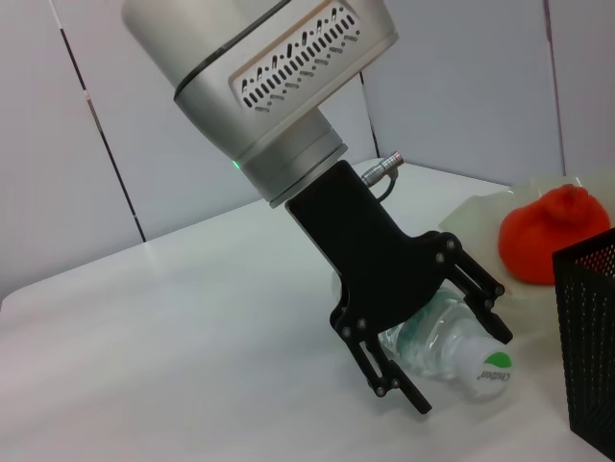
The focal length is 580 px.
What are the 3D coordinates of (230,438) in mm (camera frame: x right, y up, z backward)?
(-56, -138, -393)

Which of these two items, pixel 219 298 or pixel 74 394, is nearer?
pixel 74 394

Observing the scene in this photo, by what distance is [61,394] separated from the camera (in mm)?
501

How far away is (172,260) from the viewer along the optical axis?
2.433ft

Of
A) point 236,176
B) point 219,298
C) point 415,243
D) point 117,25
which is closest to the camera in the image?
point 415,243

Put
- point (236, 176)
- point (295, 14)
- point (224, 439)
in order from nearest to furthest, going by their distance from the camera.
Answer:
point (295, 14), point (224, 439), point (236, 176)

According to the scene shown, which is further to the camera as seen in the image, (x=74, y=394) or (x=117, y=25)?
(x=117, y=25)

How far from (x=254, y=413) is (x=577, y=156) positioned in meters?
0.404

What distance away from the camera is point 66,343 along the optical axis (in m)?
0.593

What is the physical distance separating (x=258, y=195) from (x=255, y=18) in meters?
0.631

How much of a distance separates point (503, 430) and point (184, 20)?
280 mm

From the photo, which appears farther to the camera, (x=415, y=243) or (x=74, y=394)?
(x=74, y=394)

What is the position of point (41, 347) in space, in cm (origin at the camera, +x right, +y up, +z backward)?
(-27.6, -11.7, -59.5)

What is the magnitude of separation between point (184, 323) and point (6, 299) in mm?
327

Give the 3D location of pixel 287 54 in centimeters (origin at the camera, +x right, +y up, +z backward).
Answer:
(-1.2, 8.4, -27.6)

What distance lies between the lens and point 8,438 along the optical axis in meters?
0.457

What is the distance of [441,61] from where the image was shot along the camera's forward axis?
0.727m

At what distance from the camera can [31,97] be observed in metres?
0.741

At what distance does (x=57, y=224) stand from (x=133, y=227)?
3.85 inches

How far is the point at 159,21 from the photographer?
0.274 meters

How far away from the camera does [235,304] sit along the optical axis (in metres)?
0.579

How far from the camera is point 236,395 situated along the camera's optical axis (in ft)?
1.432

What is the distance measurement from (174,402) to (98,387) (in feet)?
0.294
